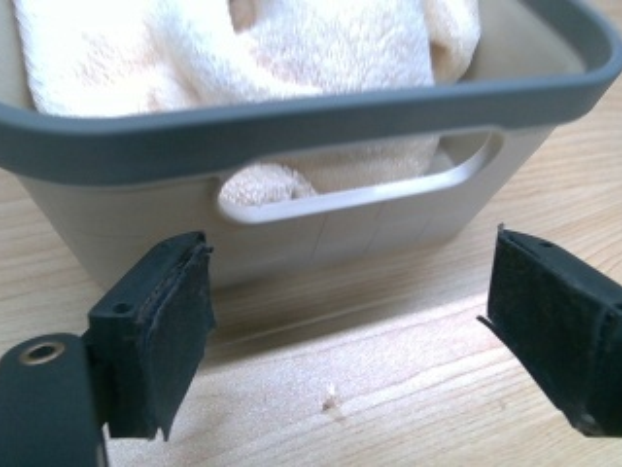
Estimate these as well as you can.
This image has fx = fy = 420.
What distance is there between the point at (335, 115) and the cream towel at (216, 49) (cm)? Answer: 5 centimetres
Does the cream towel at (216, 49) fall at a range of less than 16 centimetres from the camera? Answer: Yes
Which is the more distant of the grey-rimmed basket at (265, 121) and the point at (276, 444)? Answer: The point at (276, 444)
